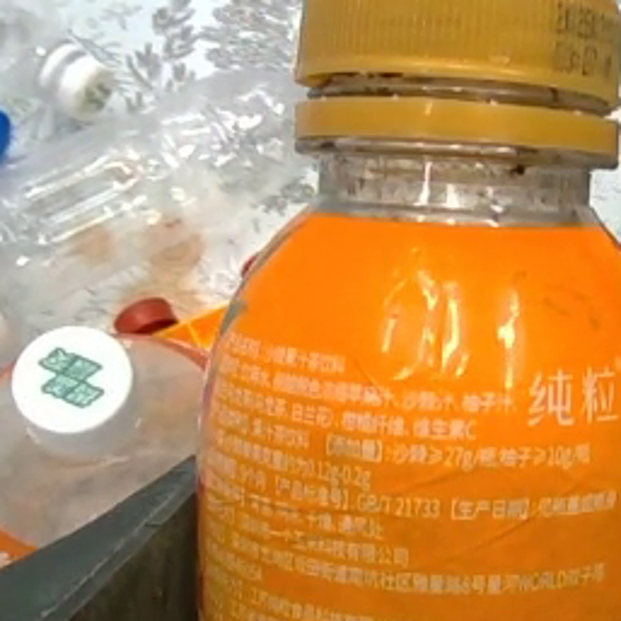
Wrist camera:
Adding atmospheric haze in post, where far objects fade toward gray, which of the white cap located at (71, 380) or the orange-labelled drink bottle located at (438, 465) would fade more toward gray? the white cap
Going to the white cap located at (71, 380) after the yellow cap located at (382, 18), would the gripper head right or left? left
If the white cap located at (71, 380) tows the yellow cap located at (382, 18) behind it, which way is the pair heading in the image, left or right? left
